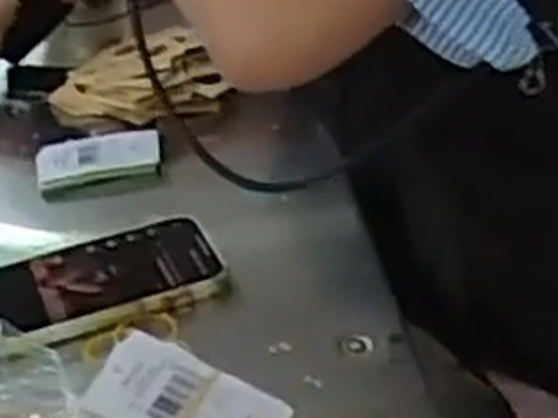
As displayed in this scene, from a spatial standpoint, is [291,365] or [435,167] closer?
[291,365]

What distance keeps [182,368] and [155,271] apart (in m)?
0.150

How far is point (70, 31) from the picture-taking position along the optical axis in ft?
3.504

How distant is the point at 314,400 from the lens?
0.611 m

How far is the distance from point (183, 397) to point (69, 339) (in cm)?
13.0

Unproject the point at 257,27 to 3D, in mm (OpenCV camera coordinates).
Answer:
(-10, -81, 529)

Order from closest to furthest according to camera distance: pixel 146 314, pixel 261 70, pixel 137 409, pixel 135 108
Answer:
pixel 137 409, pixel 261 70, pixel 146 314, pixel 135 108

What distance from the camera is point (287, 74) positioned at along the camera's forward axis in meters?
0.563

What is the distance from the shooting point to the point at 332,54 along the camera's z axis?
0.558m

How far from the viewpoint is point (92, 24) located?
1.046m

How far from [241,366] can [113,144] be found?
243mm

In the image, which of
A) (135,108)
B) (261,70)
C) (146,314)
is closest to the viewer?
(261,70)

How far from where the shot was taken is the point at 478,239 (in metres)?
0.738

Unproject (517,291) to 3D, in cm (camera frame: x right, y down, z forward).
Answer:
(15.0, 5.2, 77.7)

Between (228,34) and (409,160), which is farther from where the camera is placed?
(409,160)

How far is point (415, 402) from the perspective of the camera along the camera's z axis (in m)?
0.607

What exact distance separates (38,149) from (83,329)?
0.237 metres

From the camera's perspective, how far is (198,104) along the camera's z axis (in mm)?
832

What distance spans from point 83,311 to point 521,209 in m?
0.278

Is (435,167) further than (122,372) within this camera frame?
Yes

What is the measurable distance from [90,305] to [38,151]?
0.748ft

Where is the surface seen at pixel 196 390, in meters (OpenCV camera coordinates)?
(-0.036, 0.078, 0.513)

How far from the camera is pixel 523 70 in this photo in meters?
0.577
